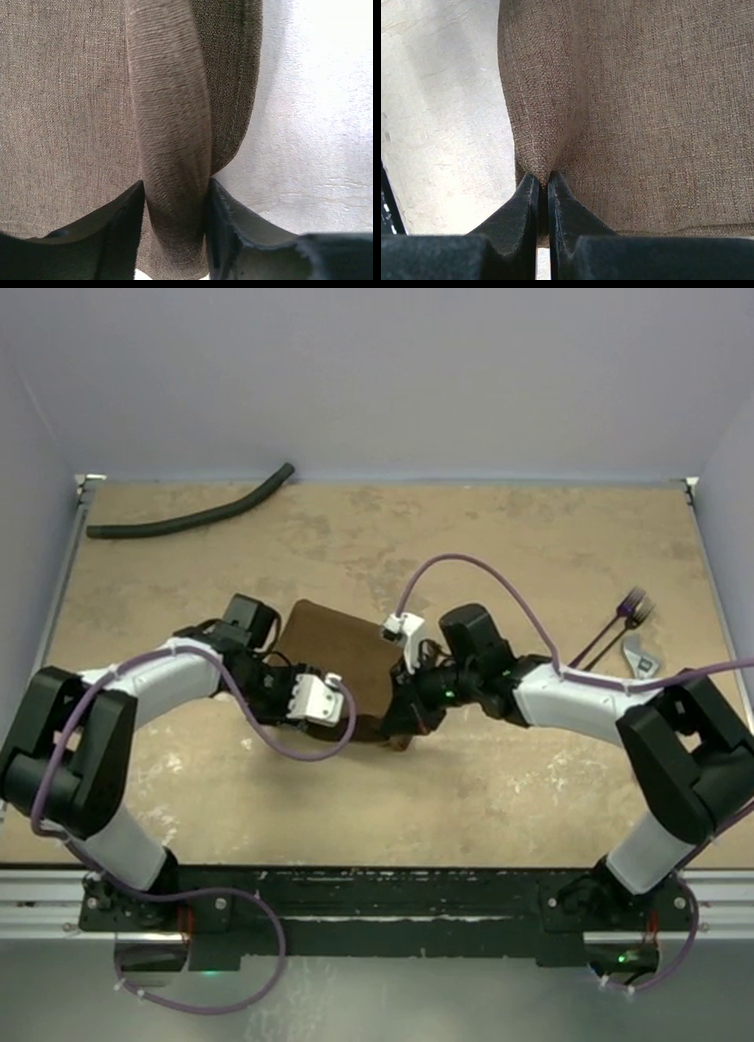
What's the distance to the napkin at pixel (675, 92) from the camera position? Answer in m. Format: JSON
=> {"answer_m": 0.171}
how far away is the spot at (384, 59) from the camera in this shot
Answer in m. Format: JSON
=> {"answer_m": 0.281}
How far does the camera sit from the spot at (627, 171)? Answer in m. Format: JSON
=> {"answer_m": 0.180}
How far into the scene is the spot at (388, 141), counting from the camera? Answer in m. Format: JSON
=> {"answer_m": 0.281}
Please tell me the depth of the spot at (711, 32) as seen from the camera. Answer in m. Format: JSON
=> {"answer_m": 0.163}
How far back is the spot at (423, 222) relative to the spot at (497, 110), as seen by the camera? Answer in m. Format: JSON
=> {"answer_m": 0.035}
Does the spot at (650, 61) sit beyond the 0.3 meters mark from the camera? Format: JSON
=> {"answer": false}
